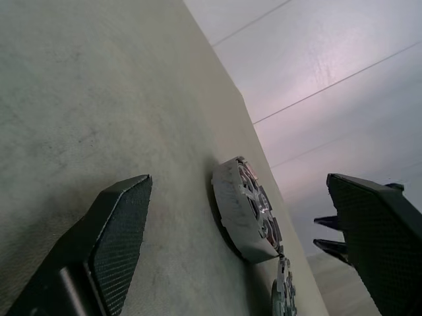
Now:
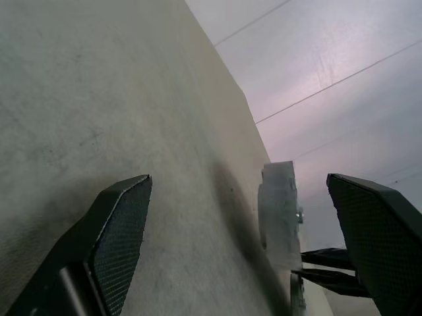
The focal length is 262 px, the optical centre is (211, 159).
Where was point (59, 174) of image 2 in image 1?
[58, 170]
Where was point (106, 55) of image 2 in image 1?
[105, 54]
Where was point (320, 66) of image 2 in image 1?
[318, 68]
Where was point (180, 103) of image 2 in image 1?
[178, 102]
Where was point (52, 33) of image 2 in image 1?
[51, 30]
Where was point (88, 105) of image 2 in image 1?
[87, 103]
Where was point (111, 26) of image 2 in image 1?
[110, 25]
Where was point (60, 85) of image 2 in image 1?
[59, 82]
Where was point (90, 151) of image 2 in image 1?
[88, 147]
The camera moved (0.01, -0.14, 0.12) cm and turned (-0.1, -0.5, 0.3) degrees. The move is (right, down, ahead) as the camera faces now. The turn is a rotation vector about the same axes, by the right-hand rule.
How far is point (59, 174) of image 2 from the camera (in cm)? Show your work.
Same point in image 1: (58, 170)
Lens distortion: small
Corrected for the turn = (58, 170) rotated by (0.1, 0.5, -0.3) degrees = (61, 170)
Disparity in y = 170 − 174 = -4 px, too small to triangulate
Estimated depth ≈ 9.1 cm
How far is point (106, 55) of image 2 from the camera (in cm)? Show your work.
Same point in image 1: (105, 54)
Lens distortion: small
Corrected for the turn = (105, 54) rotated by (0.1, 0.5, -0.3) degrees = (107, 54)
Disparity in x = 107 − 106 = 1 px, too small to triangulate
Estimated depth ≈ 15.2 cm
